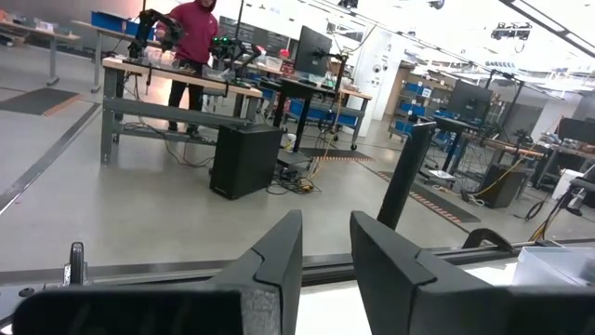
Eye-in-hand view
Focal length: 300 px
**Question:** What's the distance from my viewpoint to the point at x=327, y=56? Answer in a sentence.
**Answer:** I'd say 3.28 m.

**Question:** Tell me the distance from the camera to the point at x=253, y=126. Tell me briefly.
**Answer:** 2.54 m, roughly.

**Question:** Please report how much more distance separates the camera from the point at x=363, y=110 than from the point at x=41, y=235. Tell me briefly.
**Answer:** Estimated 3.47 m.

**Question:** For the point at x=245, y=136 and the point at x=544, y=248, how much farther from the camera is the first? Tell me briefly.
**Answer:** by 1.69 m

